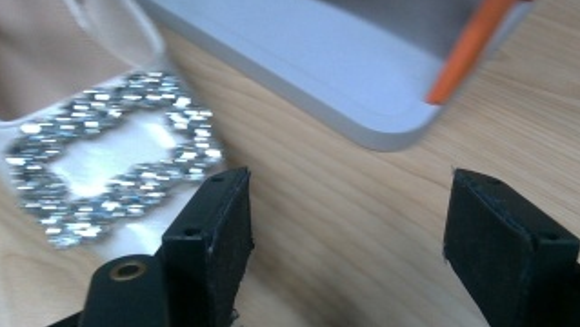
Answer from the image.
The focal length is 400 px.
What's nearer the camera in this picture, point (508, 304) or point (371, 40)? Point (508, 304).
